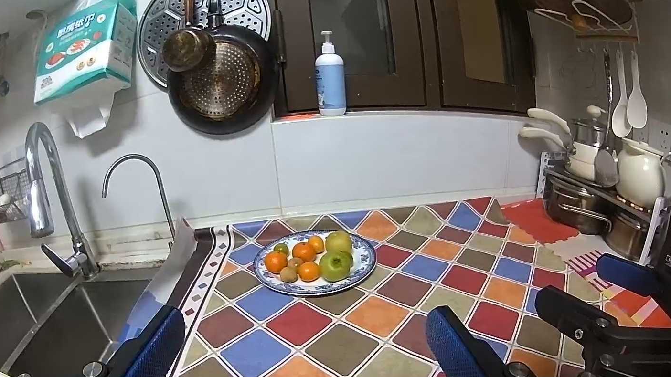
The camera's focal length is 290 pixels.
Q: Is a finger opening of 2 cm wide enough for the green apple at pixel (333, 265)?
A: Nope.
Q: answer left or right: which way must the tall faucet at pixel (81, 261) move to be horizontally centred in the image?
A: Right.
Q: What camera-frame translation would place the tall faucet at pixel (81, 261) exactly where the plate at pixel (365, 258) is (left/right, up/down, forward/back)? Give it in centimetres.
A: Right: 62.9 cm, up: 2.5 cm and back: 3.0 cm.
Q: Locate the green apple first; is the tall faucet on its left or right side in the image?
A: Left.
